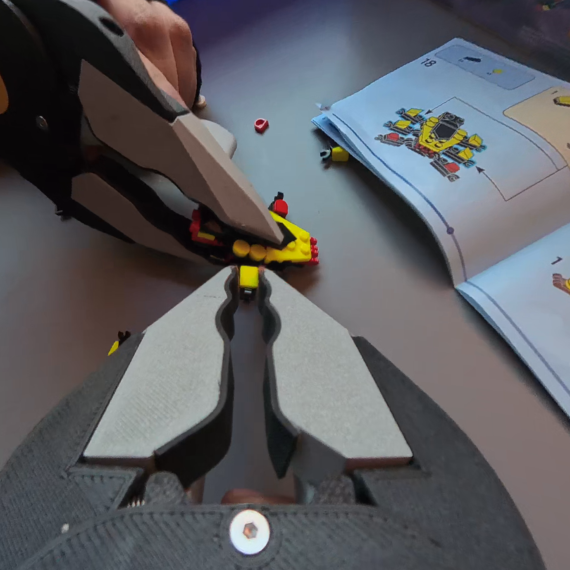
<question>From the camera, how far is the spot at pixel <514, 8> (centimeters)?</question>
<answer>Its depth is about 20.5 cm.</answer>
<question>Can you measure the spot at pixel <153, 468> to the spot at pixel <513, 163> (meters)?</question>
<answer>approx 0.189 m</answer>
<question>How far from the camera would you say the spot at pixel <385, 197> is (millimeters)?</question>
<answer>About 193 mm from the camera.</answer>
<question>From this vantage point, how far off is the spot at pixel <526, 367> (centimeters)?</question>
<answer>Close to 15.5 cm.</answer>
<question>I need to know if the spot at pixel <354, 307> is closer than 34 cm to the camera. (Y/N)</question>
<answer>Y</answer>
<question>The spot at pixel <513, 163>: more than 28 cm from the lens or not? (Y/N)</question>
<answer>N</answer>
